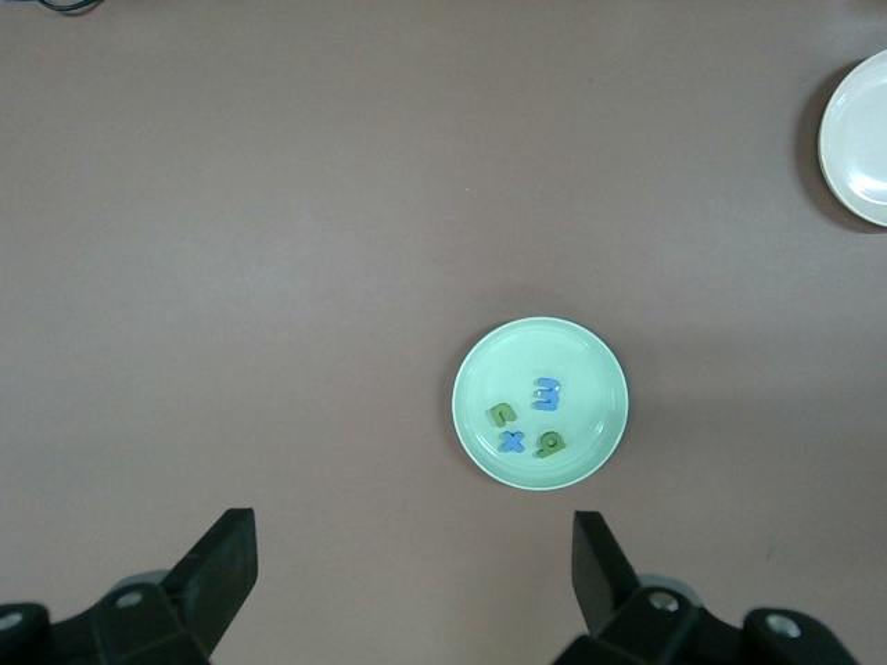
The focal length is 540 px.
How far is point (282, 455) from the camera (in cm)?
64.6
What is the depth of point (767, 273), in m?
0.624
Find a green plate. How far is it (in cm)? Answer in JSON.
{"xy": [541, 391], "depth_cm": 63.1}
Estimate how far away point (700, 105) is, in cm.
61.2
